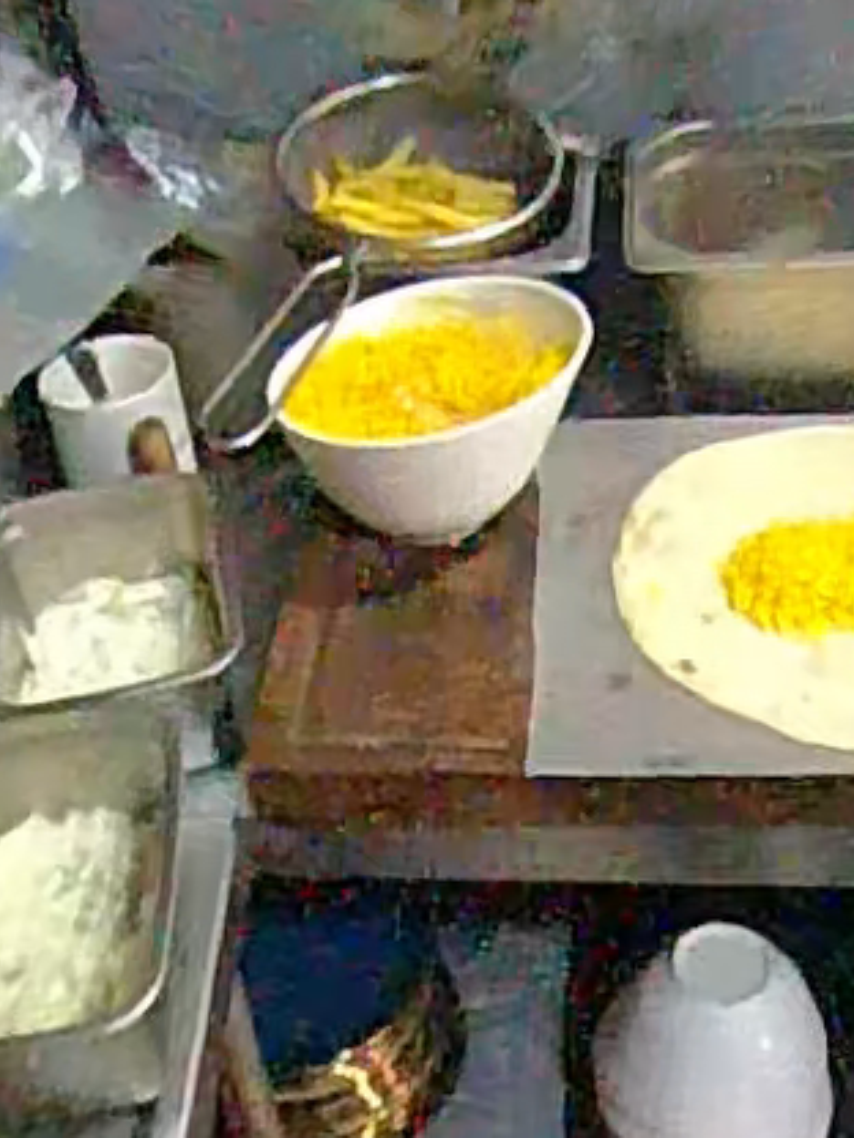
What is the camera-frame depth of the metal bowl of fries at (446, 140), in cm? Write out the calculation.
Edges: (274, 149), (561, 186)
True size parallel to the image plane ~ 18.1 cm
Apparent size = sqrt((561 - 274)**2 + (186 - 149)**2) = 289 px
Focal length ~ 1530 px
Depth = focal length * true size / apparent size = 1530 * 18.1 / 289 = 95.8 cm
